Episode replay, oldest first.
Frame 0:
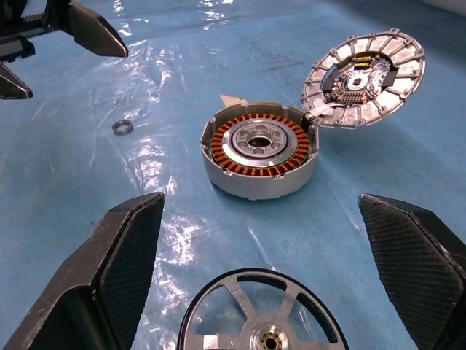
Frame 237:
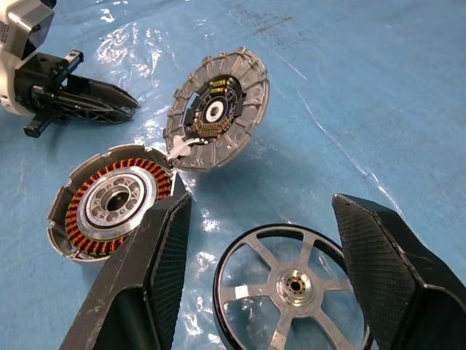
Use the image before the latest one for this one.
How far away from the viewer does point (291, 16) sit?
About 0.497 m

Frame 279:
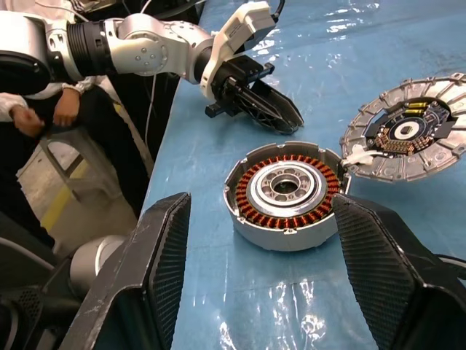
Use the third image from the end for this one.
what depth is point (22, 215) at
About 0.225 m

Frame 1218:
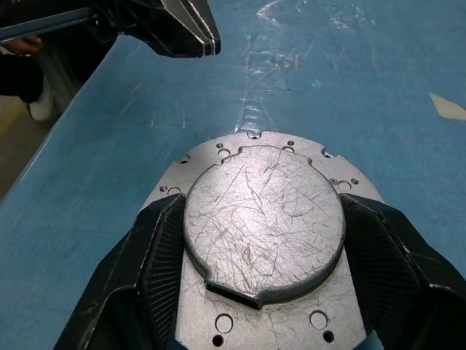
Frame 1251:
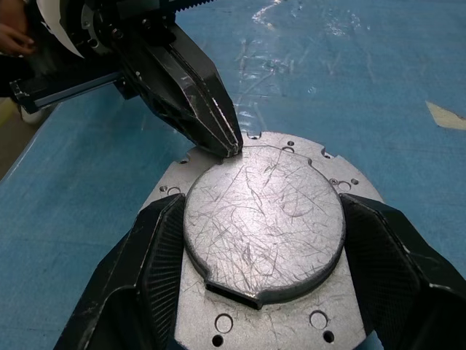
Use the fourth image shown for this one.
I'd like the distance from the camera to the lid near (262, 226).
About 0.089 m

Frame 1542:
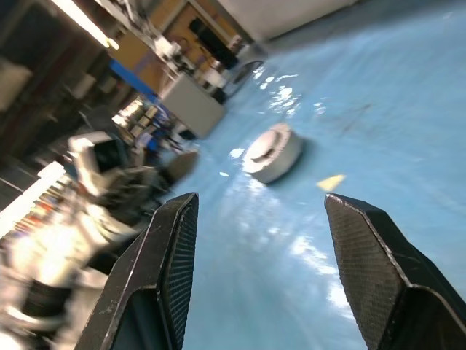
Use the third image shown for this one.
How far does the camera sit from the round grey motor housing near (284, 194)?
About 0.226 m

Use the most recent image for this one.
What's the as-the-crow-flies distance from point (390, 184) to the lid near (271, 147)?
About 0.162 m

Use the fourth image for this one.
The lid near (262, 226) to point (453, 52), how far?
About 0.290 m

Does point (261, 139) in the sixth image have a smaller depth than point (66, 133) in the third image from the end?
Nope

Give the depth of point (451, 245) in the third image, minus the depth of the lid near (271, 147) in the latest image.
-0.197 m

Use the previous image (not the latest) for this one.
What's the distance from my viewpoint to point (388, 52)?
About 0.267 m

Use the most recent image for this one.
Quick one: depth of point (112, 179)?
About 0.272 m

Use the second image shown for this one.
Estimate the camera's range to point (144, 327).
About 0.064 m

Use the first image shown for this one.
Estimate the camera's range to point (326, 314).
About 0.154 m

